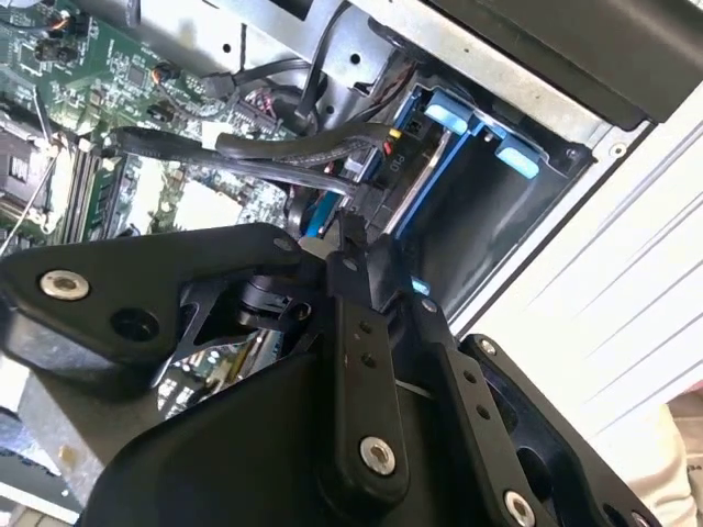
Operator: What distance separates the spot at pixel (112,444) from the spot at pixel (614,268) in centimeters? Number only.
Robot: 37.8
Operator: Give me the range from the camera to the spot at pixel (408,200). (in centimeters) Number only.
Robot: 18.6
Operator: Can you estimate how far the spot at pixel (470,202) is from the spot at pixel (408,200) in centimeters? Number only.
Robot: 8.6
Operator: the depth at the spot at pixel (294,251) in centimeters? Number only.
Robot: 11.1
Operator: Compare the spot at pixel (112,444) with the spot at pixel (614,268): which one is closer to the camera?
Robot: spot at pixel (112,444)
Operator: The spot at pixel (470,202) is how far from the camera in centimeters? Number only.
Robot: 25.7
